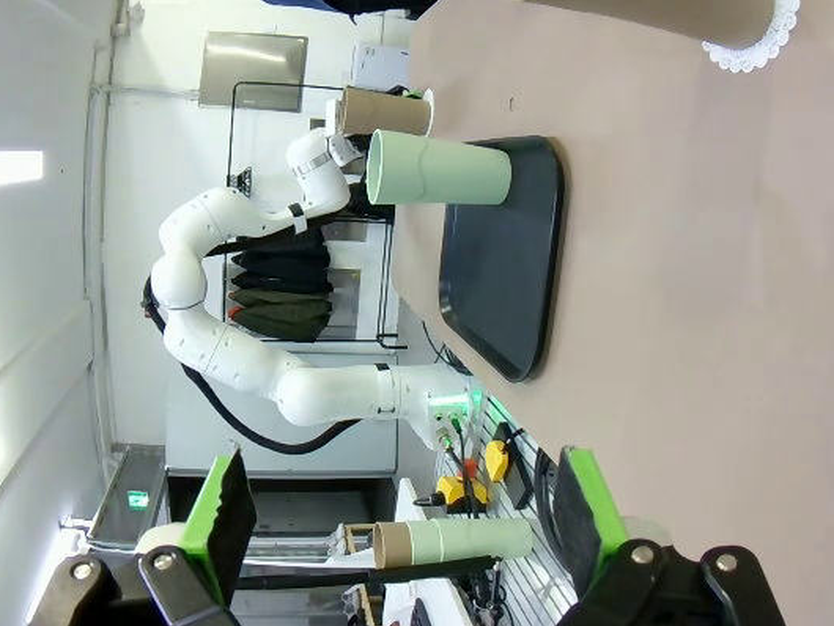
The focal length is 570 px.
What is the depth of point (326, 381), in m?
1.050
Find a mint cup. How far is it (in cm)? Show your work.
Position in the image: (411, 169)
Edge pixels: (439, 140), (439, 202)
Size in pixels = 202 - 140 = 62 px
Real size ≈ 7.0 cm
Distance = focal length · real size / size in pixels = 570 · 7.0 / 62 = 64.4 cm
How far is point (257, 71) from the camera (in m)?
3.734
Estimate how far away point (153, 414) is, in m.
4.218
